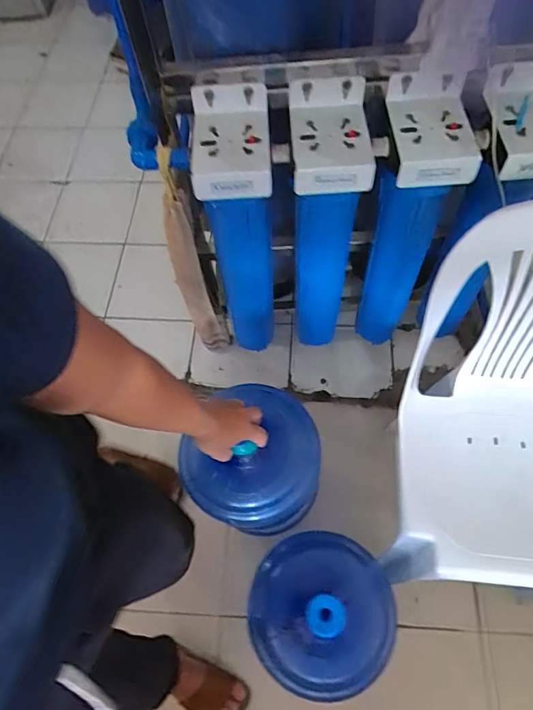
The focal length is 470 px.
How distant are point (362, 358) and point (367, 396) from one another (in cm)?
12.2

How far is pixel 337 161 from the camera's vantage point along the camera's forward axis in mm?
659

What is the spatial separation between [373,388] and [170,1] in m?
0.995

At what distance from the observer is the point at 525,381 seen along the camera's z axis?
89.1 centimetres

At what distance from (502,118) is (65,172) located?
1.616 metres

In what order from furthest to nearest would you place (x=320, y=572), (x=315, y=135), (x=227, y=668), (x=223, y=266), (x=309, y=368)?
(x=309, y=368)
(x=227, y=668)
(x=223, y=266)
(x=320, y=572)
(x=315, y=135)

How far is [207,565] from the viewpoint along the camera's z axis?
3.767 ft

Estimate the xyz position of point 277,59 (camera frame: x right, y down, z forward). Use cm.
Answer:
(1.6, -41.6, 65.7)

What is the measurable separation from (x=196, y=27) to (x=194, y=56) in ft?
0.180

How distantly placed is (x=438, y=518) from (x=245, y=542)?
0.479m

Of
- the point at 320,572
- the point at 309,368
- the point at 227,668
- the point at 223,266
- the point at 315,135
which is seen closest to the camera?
the point at 315,135

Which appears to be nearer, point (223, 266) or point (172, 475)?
point (223, 266)

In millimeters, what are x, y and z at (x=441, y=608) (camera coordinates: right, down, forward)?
(406, 590, 1085)

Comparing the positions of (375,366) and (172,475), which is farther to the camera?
(375,366)

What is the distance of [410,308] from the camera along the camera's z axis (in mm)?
1323

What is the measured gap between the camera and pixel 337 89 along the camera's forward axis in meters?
0.686

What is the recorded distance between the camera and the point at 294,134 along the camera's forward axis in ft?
2.307

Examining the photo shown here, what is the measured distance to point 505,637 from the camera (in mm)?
1061

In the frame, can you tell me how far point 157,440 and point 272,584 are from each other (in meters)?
0.496

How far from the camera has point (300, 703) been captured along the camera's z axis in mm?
1090

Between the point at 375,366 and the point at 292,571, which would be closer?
the point at 292,571

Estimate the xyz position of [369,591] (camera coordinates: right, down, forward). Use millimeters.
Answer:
(176, 403, 797)

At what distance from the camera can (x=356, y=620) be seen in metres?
0.778
